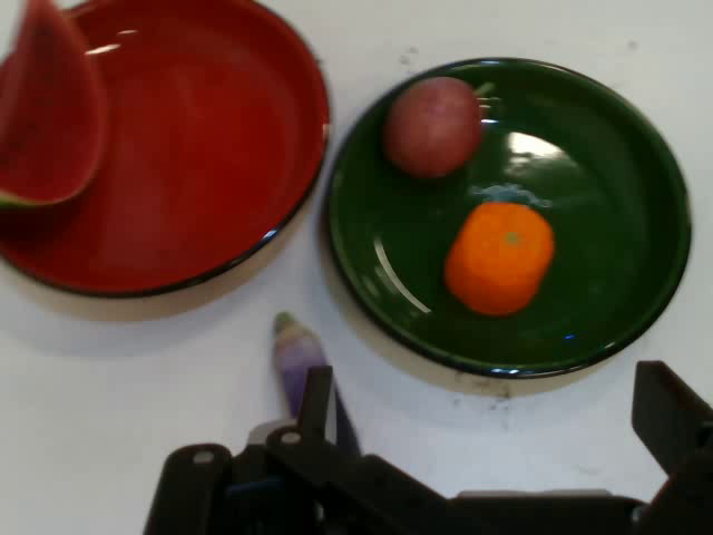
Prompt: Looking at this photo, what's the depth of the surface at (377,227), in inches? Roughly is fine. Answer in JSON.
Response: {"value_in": 17}

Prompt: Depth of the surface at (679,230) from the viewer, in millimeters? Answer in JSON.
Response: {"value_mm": 412}

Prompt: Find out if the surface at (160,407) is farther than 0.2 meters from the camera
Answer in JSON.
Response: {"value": true}

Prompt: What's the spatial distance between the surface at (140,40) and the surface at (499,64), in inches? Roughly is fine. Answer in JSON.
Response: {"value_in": 10}

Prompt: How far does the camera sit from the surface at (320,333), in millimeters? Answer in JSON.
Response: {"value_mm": 420}

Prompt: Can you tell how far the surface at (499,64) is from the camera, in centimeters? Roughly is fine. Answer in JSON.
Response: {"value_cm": 46}

